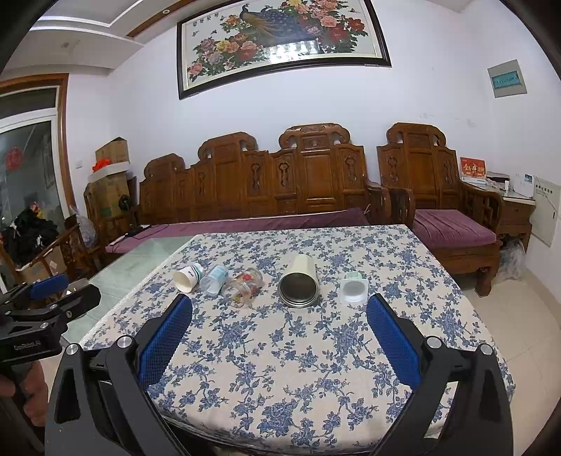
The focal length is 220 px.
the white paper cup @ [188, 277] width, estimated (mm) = 62
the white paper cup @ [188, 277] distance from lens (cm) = 55.5
